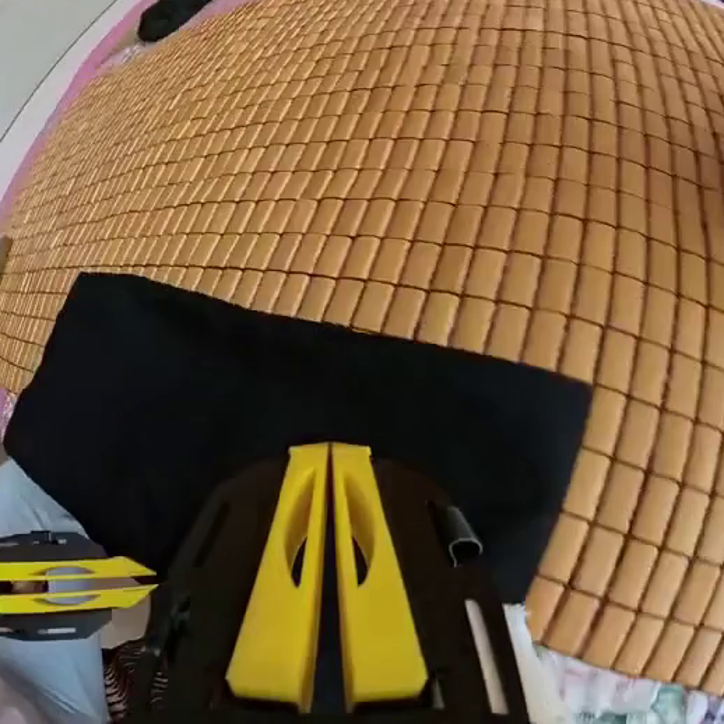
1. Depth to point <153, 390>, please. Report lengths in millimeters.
~293 millimeters
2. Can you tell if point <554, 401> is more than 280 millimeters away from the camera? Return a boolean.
false
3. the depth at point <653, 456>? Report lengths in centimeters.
~18.6 centimeters
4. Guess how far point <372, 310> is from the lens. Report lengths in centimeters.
~27.0 centimeters
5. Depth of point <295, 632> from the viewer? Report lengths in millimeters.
~56 millimeters
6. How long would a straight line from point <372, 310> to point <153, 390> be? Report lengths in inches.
~7.4 inches
